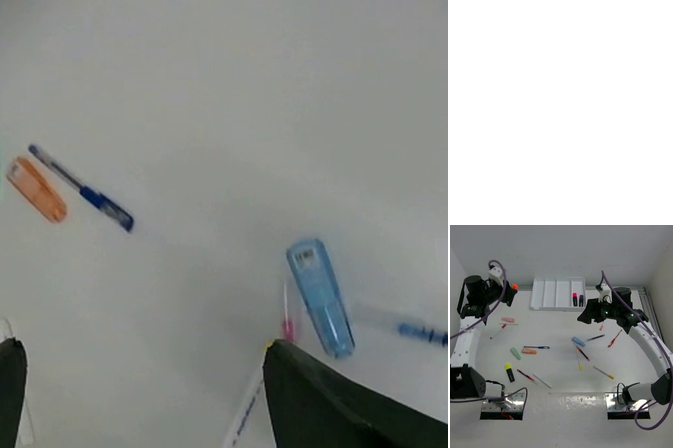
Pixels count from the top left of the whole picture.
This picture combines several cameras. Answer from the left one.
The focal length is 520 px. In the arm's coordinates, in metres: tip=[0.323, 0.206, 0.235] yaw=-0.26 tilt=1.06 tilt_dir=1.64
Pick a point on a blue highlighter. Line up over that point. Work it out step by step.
Blue highlighter: at (318, 298)
Where the gripper would land: (323, 339)
Offset right in the image ≈ -0.001 m
Offset up in the image ≈ 0.029 m
Image right, in the arm's axes = (cos(yaw), sin(yaw)) = (cos(-0.26), sin(-0.26)) = (0.966, -0.257)
Image up, in the arm's axes = (-sin(yaw), cos(yaw)) = (0.257, 0.966)
Move = offset right * image right + offset up * image up = -0.001 * (0.966, -0.257) + 0.029 * (0.257, 0.966) = (0.006, 0.028) m
Goal = tip + move = (0.323, 0.206) + (0.006, 0.028) = (0.329, 0.234) m
Distance to move = sqrt(0.006^2 + 0.028^2) = 0.029 m
Already lined up (within 0.02 m)? 0.029 >= 0.02, so no
